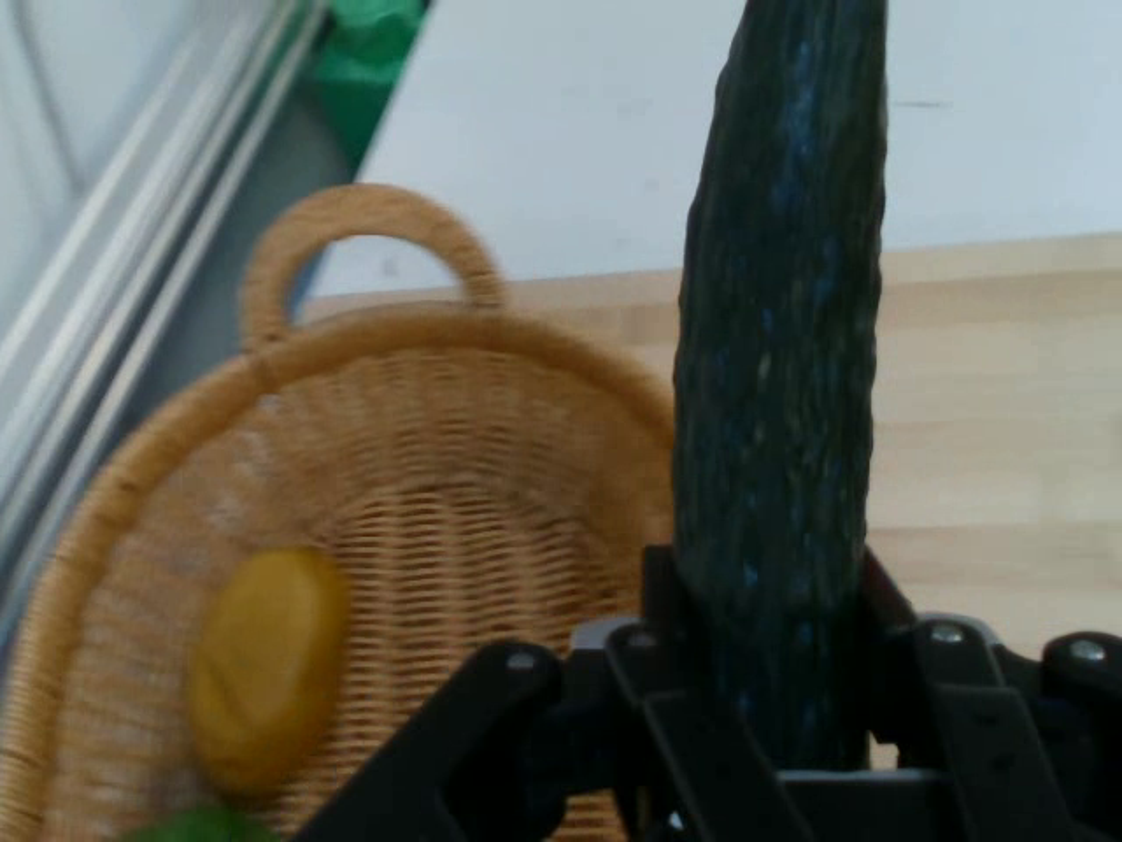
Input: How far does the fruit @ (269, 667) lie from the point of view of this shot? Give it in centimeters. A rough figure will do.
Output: 37
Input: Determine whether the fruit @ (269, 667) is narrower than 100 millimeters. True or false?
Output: true
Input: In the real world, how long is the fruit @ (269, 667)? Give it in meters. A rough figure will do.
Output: 0.09
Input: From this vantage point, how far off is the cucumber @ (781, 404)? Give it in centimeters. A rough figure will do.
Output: 15
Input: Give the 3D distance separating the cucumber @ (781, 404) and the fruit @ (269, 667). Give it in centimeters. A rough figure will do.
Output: 28
